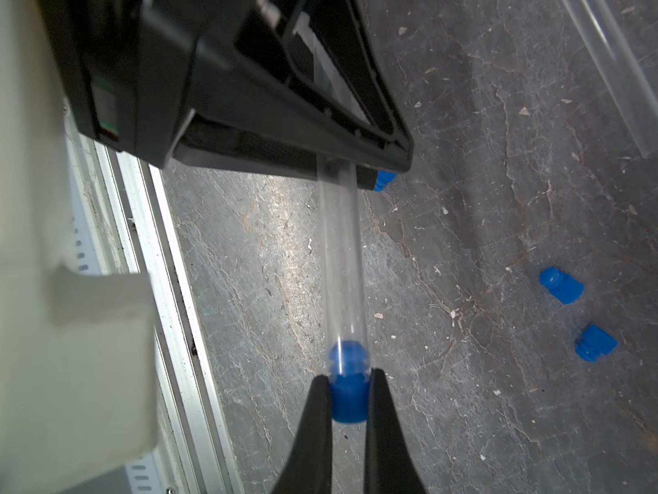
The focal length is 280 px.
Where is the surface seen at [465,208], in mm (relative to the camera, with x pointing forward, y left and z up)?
(189, -96, 25)

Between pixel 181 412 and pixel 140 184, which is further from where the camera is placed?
pixel 181 412

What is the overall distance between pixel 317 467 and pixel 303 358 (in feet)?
0.58

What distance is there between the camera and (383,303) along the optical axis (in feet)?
0.70

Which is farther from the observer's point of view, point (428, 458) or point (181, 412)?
point (181, 412)

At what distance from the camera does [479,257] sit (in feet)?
0.63

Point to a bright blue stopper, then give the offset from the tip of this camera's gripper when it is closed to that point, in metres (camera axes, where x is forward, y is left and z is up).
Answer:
[349,401], offset (-0.010, -0.001, 0.004)

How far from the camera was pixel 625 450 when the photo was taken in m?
0.19

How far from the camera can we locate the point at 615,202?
16.8 centimetres

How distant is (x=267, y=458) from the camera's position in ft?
0.86

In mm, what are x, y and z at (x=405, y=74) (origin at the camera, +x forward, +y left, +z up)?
(185, -53, 110)

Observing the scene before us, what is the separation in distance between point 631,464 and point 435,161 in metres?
0.24

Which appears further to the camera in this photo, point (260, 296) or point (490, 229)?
point (260, 296)

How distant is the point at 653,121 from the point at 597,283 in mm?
97

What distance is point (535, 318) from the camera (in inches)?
7.47

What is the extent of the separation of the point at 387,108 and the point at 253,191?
15.0cm

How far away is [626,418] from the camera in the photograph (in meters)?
0.19

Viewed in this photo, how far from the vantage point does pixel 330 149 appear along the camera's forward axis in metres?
0.09
